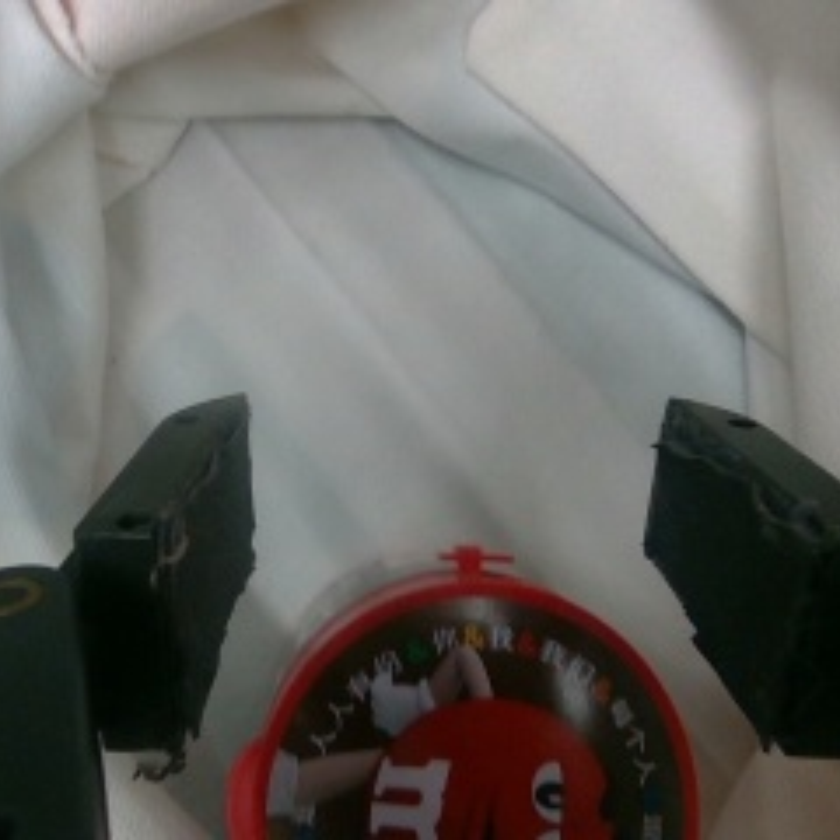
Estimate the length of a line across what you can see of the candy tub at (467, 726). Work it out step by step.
Physical size ≈ 5.6 cm
Edges: (278, 691), (663, 691)
Size in pixels = 663 − 278 = 385 px
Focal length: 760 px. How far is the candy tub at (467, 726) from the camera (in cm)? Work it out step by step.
Distance = focal length × physical size ÷ size in pixels = 760 × 5.6 ÷ 385 = 11.1 cm
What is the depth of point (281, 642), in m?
0.178
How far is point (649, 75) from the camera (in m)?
0.175
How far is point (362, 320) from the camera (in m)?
0.190
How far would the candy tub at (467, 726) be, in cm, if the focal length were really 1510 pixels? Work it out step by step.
Distance = focal length × physical size ÷ size in pixels = 1510 × 5.6 ÷ 385 = 22.0 cm
